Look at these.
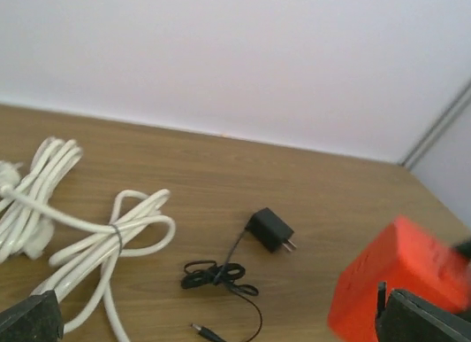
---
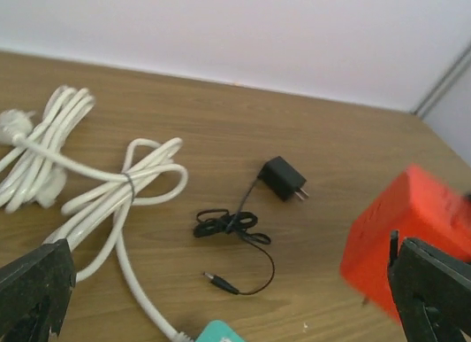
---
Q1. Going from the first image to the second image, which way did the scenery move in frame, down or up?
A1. Up

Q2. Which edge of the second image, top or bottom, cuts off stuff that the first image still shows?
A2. Top

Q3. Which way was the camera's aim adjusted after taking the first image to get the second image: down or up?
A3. Down

